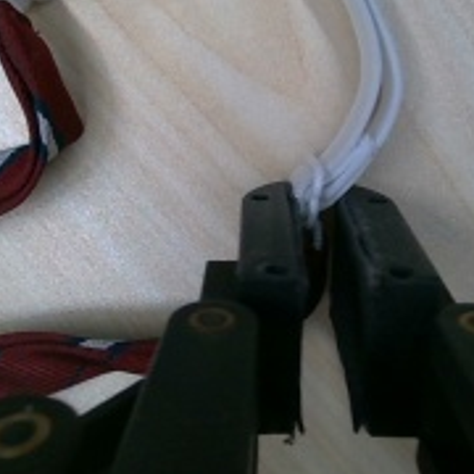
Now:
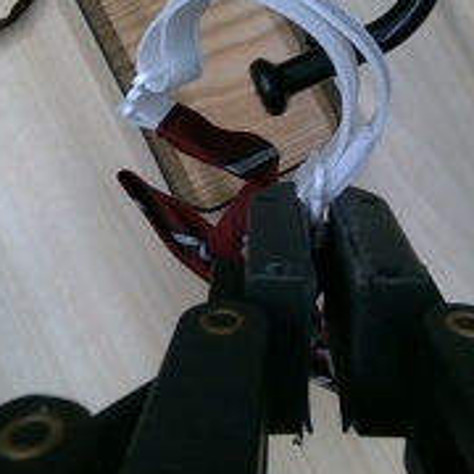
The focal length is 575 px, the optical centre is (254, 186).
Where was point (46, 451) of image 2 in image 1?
on the gripper
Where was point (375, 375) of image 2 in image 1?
on the gripper
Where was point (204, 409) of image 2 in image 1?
on the gripper
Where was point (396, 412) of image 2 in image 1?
on the gripper
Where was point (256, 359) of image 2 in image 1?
on the gripper
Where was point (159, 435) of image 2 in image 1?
on the gripper
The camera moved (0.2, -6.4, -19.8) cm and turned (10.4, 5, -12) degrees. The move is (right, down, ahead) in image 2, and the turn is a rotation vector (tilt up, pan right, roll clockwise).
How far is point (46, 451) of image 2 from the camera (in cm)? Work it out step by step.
In image 1: it moves with the camera, so can't triangulate
Estimated depth ≈ 5.3 cm
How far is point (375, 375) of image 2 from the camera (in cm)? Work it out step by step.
In image 1: it moves with the camera, so can't triangulate
Estimated depth ≈ 7.5 cm
